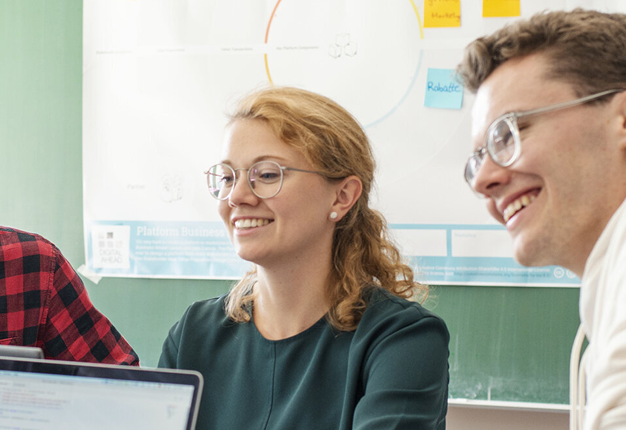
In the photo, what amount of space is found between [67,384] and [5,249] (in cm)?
105

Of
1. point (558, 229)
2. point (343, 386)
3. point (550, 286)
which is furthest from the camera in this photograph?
point (550, 286)

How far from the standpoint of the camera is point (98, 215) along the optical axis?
271 cm

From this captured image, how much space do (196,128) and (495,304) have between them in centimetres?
95

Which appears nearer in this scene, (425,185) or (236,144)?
(236,144)

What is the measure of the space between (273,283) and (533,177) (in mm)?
706

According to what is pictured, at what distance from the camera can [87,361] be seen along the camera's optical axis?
2133 millimetres

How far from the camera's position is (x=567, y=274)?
2.41 metres

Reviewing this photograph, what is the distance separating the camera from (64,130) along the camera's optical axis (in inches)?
108

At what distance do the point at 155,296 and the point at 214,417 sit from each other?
953 mm

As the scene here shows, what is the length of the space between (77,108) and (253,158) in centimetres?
105

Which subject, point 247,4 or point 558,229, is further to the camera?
point 247,4

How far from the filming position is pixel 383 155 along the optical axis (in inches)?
99.8

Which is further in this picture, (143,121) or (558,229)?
(143,121)

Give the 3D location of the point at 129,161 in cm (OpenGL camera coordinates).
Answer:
(-53, 15, -269)

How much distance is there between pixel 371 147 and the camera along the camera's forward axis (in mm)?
2307

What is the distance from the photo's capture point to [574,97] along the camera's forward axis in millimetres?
1258

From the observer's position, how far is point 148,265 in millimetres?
2671

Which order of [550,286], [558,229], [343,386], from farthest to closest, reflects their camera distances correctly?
[550,286] → [343,386] → [558,229]

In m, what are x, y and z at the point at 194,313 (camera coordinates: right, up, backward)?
(-0.24, -0.20, -1.91)

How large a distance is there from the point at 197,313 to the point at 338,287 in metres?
0.31

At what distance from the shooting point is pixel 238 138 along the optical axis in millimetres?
1893

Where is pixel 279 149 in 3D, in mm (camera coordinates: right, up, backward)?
(-67, 127, -1862)
